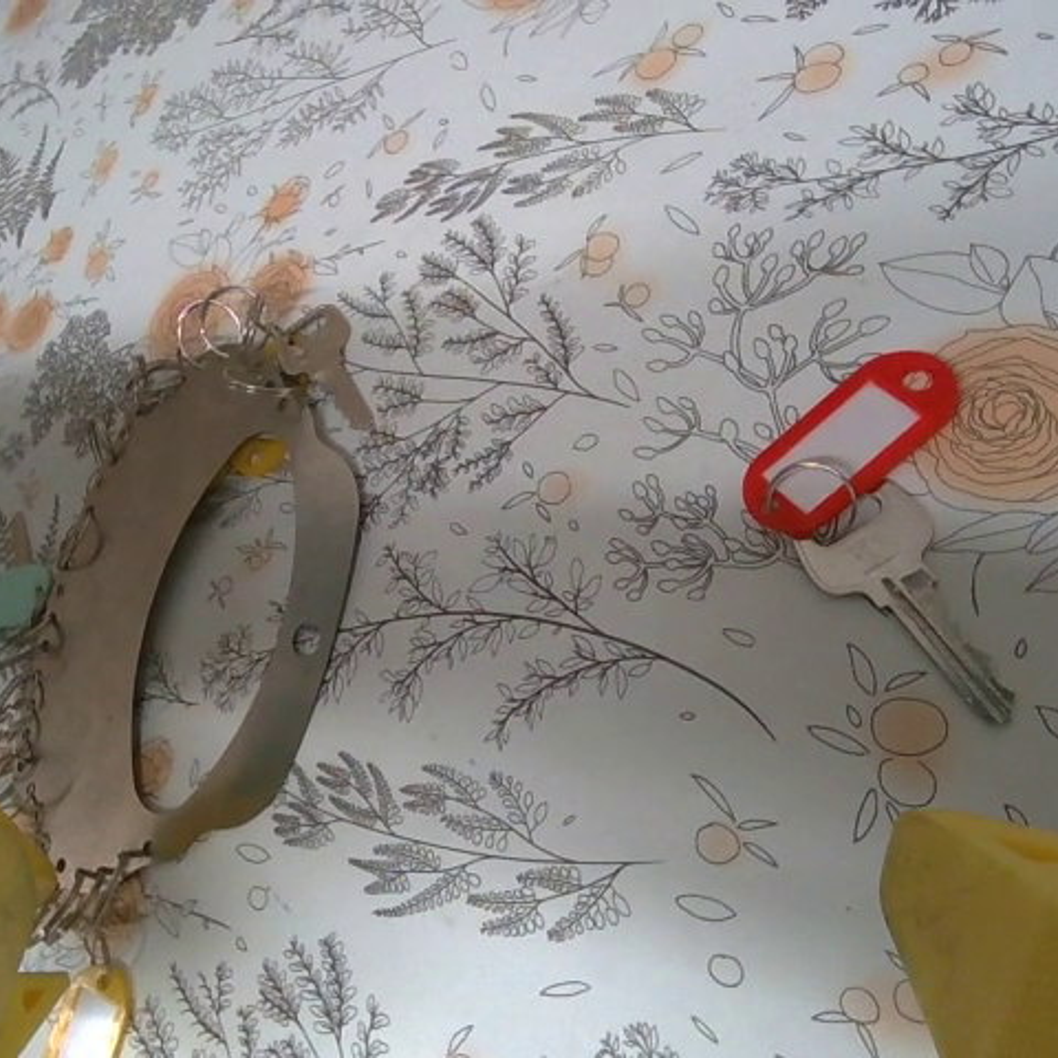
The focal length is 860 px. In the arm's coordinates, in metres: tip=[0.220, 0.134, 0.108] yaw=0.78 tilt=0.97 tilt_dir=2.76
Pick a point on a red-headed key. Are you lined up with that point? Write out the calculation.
Red-headed key: at (898, 397)
Where the gripper would land if it went straight down: (702, 878)
Offset right in the image ≈ 0.055 m
Offset up in the image ≈ 0.090 m
Image right, in the arm's axes = (cos(yaw), sin(yaw)) = (cos(0.78), sin(0.78)) = (0.711, 0.703)
Image up, in the arm's axes = (-sin(yaw), cos(yaw)) = (-0.703, 0.711)
Move = offset right × image right + offset up × image up = 0.055 × (0.711, 0.703) + 0.090 × (-0.703, 0.711) = (-0.024, 0.103) m
New position = tip + move = (0.220, 0.134) + (-0.024, 0.103) = (0.196, 0.237) m
Length of the move = √((-0.024)² + 0.103²) = 0.106 m
Lined up (within 0.02 m)? 0.106 ≥ 0.02, so no
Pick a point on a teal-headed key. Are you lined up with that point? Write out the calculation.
Teal-headed key: at (3, 605)
Where the gripper would land if it went straight down: (702, 878)
Offset right in the image ≈ -0.240 m
Offset up in the image ≈ 0.101 m
Image right, in the arm's axes = (cos(yaw), sin(yaw)) = (cos(0.78), sin(0.78)) = (0.711, 0.703)
Image up, in the arm's axes = (-sin(yaw), cos(yaw)) = (-0.703, 0.711)
Move = offset right × image right + offset up × image up = -0.240 × (0.711, 0.703) + 0.101 × (-0.703, 0.711) = (-0.242, -0.097) m
New position = tip + move = (0.220, 0.134) + (-0.242, -0.097) = (-0.022, 0.037) m
Length of the move = √((-0.242)² + (-0.097)²) = 0.261 m
Lined up (within 0.02 m)? 0.261 ≥ 0.02, so no
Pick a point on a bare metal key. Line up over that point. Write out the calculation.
Bare metal key: at (878, 560)
Where the gripper would land if it went straight down: (702, 878)
Offset right in the image ≈ 0.044 m
Offset up in the image ≈ 0.058 m
Image right, in the arm's axes = (cos(yaw), sin(yaw)) = (cos(0.78), sin(0.78)) = (0.711, 0.703)
Image up, in the arm's axes = (-sin(yaw), cos(yaw)) = (-0.703, 0.711)
Move = offset right × image right + offset up × image up = 0.044 × (0.711, 0.703) + 0.058 × (-0.703, 0.711) = (-0.009, 0.072) m
New position = tip + move = (0.220, 0.134) + (-0.009, 0.072) = (0.211, 0.206) m
Length of the move = √((-0.009)² + 0.072²) = 0.073 m
Lined up to begin with (within 0.02 m)? 0.073 ≥ 0.02, so no
